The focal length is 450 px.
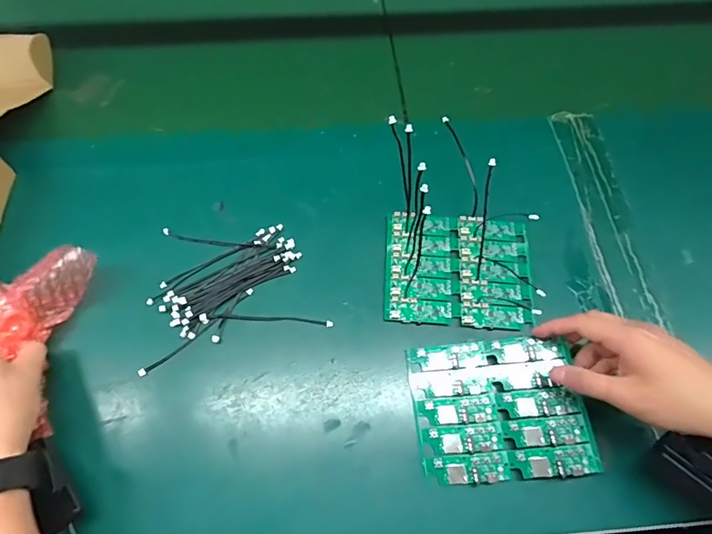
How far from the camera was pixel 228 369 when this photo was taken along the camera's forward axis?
42.4 cm

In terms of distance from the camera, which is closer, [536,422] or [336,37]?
[536,422]

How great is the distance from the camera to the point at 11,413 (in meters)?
0.328

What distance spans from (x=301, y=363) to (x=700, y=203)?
89.3cm

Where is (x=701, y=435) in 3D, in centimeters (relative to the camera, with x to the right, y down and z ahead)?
(24.7, 12.1, 33.3)

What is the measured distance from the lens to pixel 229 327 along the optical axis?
437mm

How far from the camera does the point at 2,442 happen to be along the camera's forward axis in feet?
1.014

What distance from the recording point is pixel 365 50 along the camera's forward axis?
631mm

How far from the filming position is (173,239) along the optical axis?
474 millimetres

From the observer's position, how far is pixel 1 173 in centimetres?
47.4

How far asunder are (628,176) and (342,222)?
0.758 metres

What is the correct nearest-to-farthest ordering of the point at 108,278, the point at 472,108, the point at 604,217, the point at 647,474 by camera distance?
1. the point at 647,474
2. the point at 108,278
3. the point at 604,217
4. the point at 472,108

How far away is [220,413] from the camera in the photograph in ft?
1.343

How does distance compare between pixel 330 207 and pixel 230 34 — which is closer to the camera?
pixel 330 207

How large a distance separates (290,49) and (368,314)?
0.410 metres

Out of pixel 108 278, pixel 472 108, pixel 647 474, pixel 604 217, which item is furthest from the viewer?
pixel 472 108

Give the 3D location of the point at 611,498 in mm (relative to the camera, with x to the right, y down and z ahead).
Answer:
(222, 202, 401)

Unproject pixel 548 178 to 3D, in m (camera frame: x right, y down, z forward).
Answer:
(0.225, -0.103, 0.540)

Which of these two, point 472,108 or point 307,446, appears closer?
point 307,446

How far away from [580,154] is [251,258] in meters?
0.400

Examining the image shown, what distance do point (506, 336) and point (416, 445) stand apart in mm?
134

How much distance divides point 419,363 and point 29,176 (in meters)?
0.471

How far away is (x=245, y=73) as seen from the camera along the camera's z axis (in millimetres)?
617
